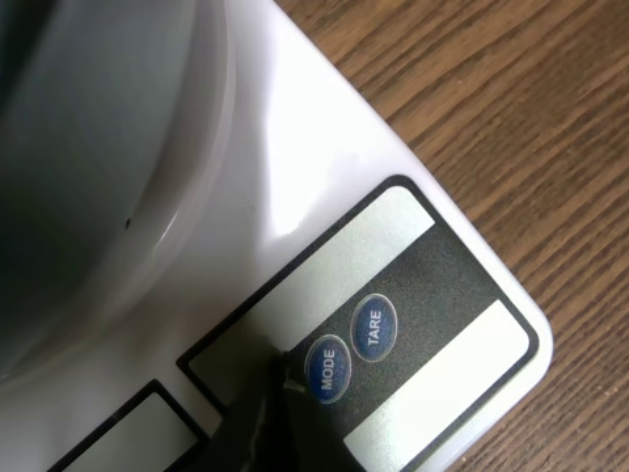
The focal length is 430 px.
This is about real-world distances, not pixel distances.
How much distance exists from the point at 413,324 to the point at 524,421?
0.156 ft

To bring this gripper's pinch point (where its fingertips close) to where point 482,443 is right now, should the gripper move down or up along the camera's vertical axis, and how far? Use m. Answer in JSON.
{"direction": "down", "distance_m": 0.022}

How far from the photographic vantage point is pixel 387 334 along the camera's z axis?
10.0cm

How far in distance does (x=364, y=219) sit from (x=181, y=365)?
0.174 ft

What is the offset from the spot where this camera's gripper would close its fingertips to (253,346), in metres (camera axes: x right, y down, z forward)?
(-0.006, -0.009, 0.001)

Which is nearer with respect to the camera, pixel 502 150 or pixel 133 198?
pixel 133 198

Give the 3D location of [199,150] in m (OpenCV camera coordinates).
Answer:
(-0.026, -0.019, 0.094)

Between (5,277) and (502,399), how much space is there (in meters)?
0.115

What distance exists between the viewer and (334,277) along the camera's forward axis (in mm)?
98

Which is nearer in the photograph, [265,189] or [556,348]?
[265,189]

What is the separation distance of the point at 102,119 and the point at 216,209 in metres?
0.030

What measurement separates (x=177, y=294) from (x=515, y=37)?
0.121 meters

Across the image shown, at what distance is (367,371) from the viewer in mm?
99

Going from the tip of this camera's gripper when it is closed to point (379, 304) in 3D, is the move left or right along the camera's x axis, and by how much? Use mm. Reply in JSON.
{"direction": "right", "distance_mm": 23}

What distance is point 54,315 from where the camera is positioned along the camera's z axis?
8.9cm

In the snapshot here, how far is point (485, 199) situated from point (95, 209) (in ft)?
0.335

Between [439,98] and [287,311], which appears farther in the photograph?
[439,98]

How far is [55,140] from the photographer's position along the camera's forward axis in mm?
82

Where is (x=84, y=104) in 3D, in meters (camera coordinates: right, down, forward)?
(-0.048, -0.027, 0.084)

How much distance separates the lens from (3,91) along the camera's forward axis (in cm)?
7.7

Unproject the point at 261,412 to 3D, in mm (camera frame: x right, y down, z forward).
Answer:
(-9, 30, 71)

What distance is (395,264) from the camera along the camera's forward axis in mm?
101

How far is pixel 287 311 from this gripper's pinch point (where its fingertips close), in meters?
0.017

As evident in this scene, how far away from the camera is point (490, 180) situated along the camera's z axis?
12.5cm

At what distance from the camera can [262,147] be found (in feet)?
0.321
